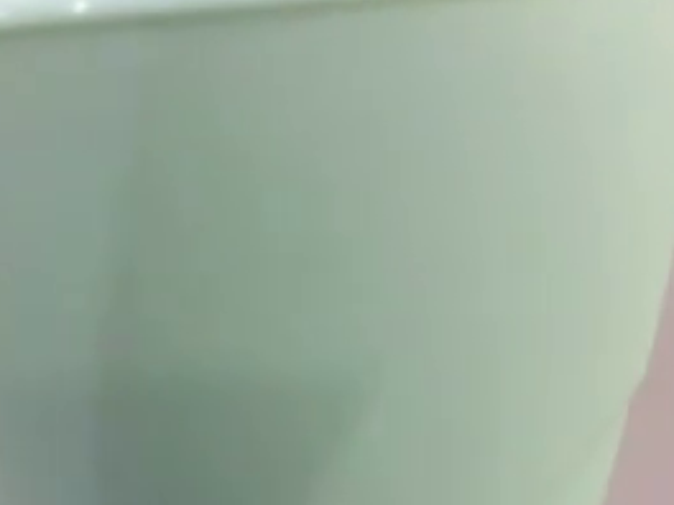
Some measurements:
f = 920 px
1. What's the distance from my viewpoint to pixel (190, 445)?
a) 6 centimetres
b) 12 centimetres
c) 23 centimetres
d) 3 centimetres
a)
2. camera to pixel (639, 269) distance pls
a) 7 centimetres
b) 18 centimetres
c) 11 centimetres
a)
3. Range to pixel (473, 419)?
a) 13 centimetres
b) 2 centimetres
c) 7 centimetres
d) 3 centimetres
c)
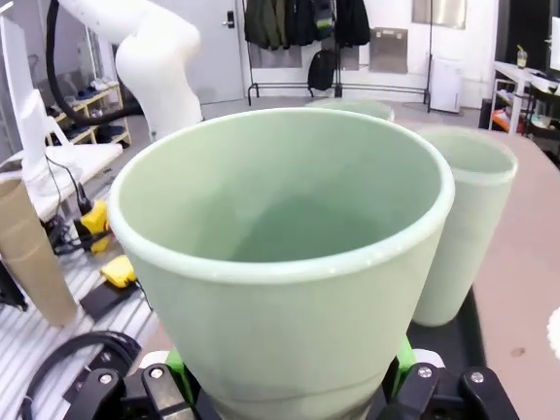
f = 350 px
4. What's the distance from my viewpoint to pixel (205, 293)?
a) 6 centimetres
b) 3 centimetres
a)
5. camera to pixel (415, 371) distance pls
a) 5 centimetres
b) 9 centimetres
b)
6. Range to pixel (248, 66)?
a) 183 centimetres
b) 395 centimetres
b)
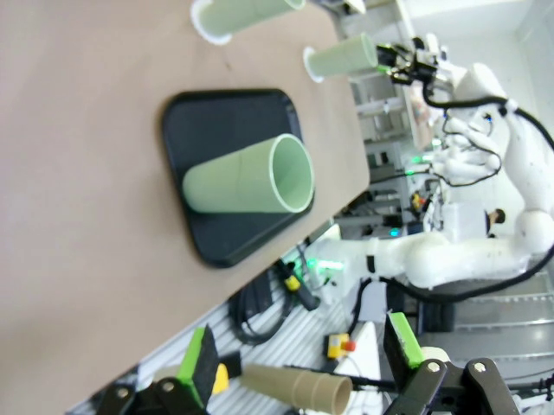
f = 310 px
7. What's the distance from my viewpoint to pixel (67, 26)?
a) 14 centimetres
b) 27 centimetres
b)
8. camera to pixel (28, 235) distance pls
a) 25 centimetres
b) 12 centimetres
a)
9. Range to pixel (481, 214)?
a) 95 centimetres
b) 364 centimetres
c) 186 centimetres
c)
